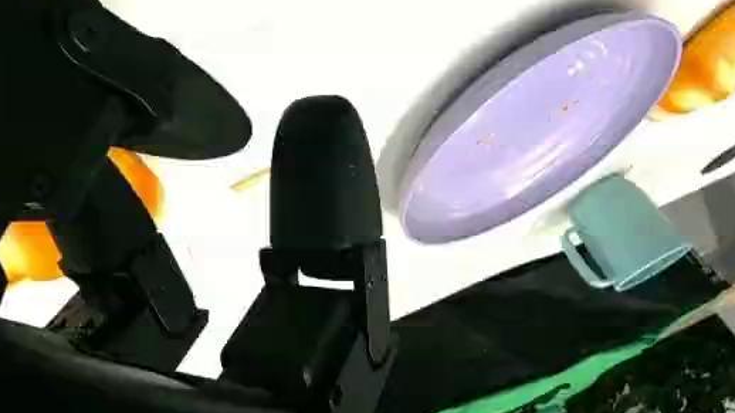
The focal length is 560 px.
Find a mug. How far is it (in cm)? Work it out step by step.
Location: (622, 227)
Edge pixels: (579, 271), (654, 205)
Size in pixels = √((654 - 579)² + (271 - 205)²) = 100 px
Actual size ≈ 9.1 cm
Depth = focal length · actual size / size in pixels = 560 · 9.1 / 100 = 51.0 cm
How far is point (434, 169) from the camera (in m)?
0.36
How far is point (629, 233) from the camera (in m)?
0.52
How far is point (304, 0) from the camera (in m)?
0.21
